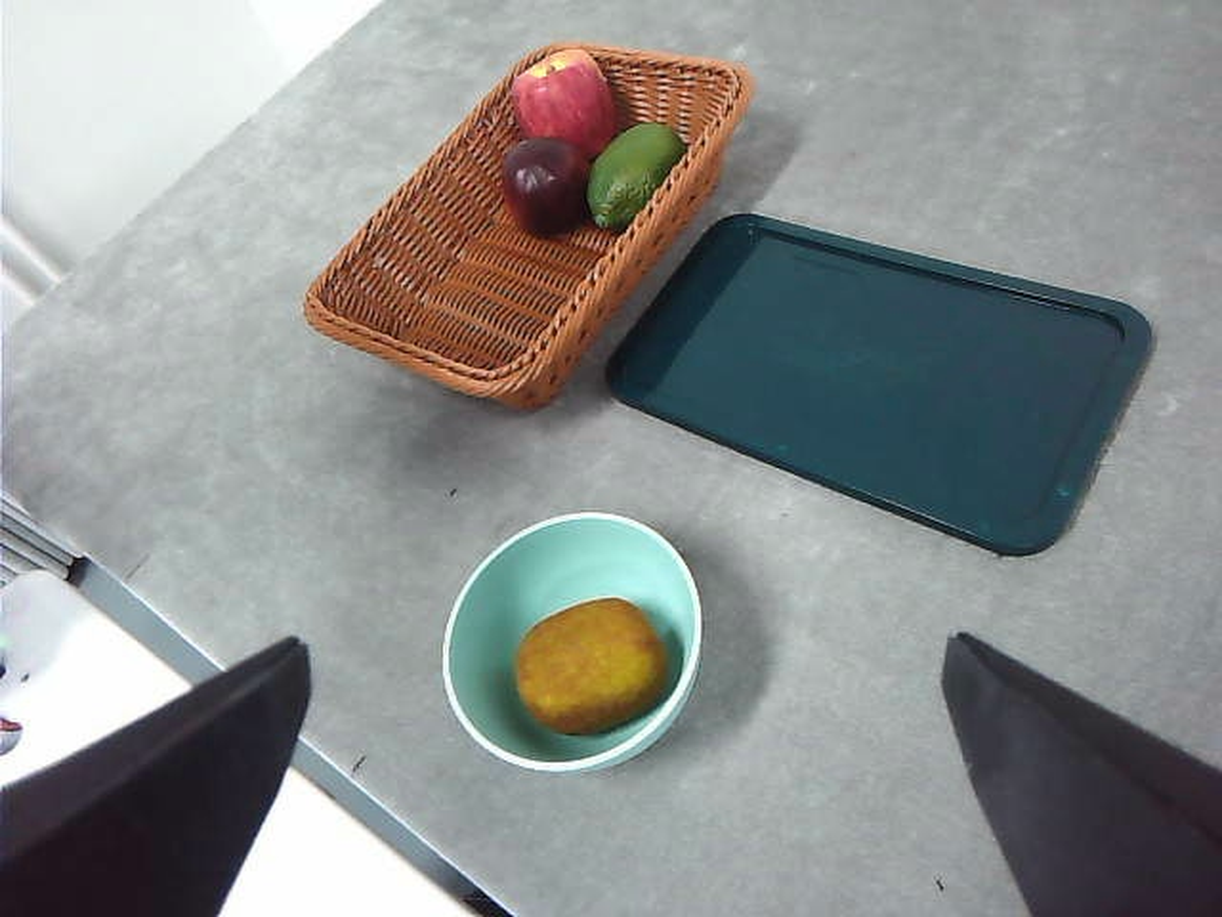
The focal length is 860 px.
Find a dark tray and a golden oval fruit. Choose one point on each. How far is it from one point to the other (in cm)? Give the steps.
Dark tray: at (879, 373), depth: about 47.8 cm
Golden oval fruit: at (594, 665), depth: about 38.3 cm
Gap in the image plane: about 20.8 cm
Depth gap = 47.8 - 38.3 = 9.5 cm
Straight-line distance = sqrt(gap in the image plane^2 + depth gap^2) = sqrt(20.8^2 + 9.5^2) = 22.9 cm
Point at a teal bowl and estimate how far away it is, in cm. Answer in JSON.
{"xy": [480, 633], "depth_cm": 41.3}
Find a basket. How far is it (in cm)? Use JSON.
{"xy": [442, 287], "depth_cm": 60.0}
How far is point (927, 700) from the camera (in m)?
0.381
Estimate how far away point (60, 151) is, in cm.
130.4
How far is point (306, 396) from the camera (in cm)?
58.8
